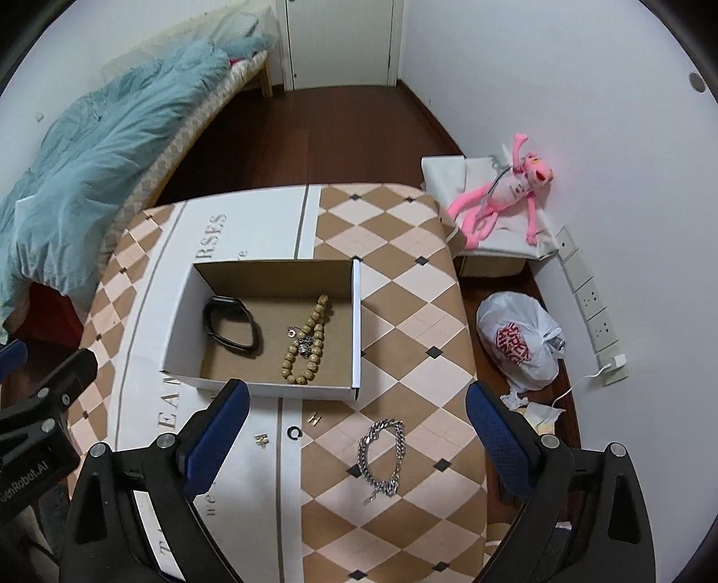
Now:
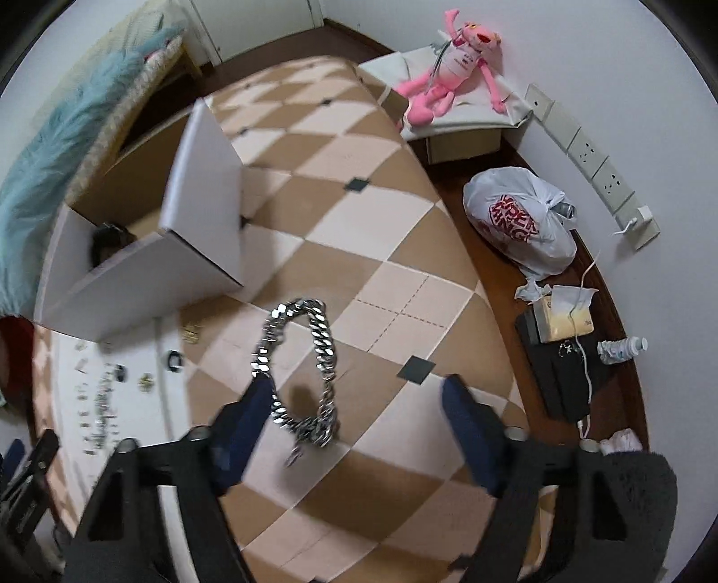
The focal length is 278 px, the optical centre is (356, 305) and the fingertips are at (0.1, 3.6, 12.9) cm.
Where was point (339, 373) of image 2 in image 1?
[404, 460]
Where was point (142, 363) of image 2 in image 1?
[261, 426]
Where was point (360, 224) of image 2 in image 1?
[431, 381]
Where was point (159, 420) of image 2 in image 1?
[273, 468]
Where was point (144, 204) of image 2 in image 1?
[264, 293]
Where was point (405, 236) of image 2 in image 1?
[454, 395]
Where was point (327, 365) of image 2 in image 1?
[400, 455]
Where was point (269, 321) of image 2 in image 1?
[373, 427]
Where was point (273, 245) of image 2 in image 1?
[378, 377]
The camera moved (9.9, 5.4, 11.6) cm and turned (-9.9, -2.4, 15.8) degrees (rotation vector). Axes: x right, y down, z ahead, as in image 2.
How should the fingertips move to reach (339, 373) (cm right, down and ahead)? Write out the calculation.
Match in image 1: (404, 460)
Lens distortion: too large to triangulate
Depth by eye ≈ 13.8 cm
Right of the camera = (x − centre x) × depth ÷ focal length = (339 − 356) × 13.8 ÷ 278 = -0.8 cm
Down from the camera = (y − centre y) × depth ÷ focal length = (373 − 305) × 13.8 ÷ 278 = 3.4 cm
Offset = (right, down, depth) − fingertips = (-0.8, 3.4, 13.8) − (0.1, 3.6, 12.9) = (-0.9, -0.2, 0.9) cm
Between the fingers? maybe
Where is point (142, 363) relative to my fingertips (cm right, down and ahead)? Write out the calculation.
Match in image 1: (261, 426)
Lens distortion: too large to triangulate
Depth by eye ≈ 15.5 cm
Right of the camera ≈ -15.7 cm
Down from the camera ≈ 4.3 cm
Offset = (right, down, depth) − fingertips = (-15.7, 4.3, 15.5) − (0.1, 3.6, 12.9) = (-15.8, 0.7, 2.6) cm
Between the fingers? no
